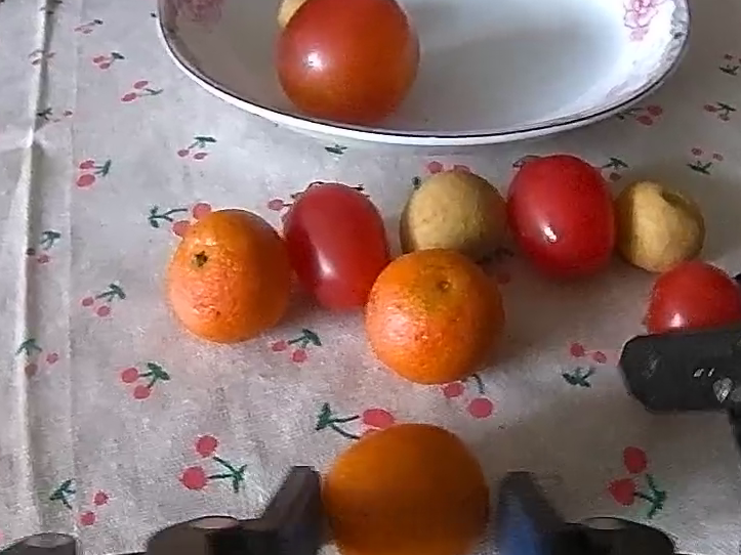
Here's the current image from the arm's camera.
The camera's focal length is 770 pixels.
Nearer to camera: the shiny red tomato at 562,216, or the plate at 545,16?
The shiny red tomato
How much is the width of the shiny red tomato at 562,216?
2.8 centimeters
